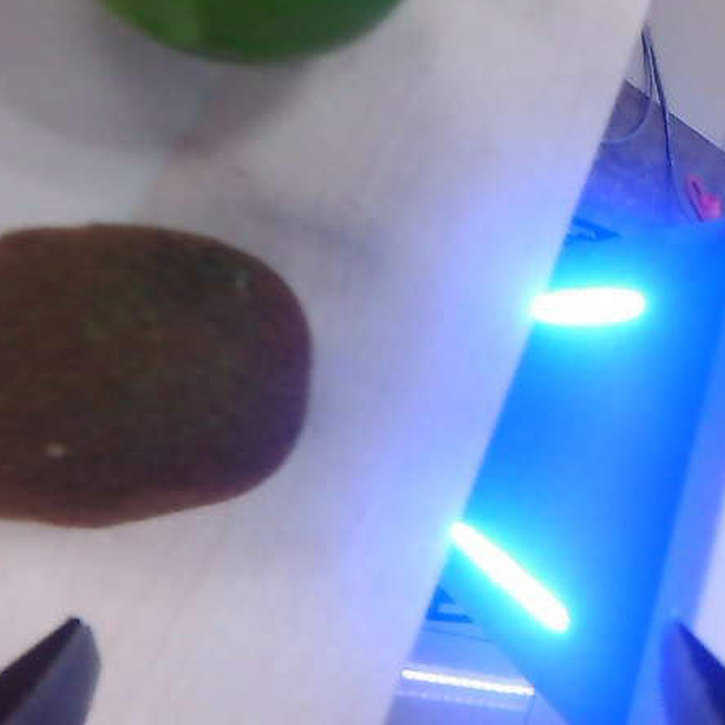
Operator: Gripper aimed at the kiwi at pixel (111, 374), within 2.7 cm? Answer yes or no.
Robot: No.
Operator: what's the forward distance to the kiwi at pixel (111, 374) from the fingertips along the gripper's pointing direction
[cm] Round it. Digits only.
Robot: 4
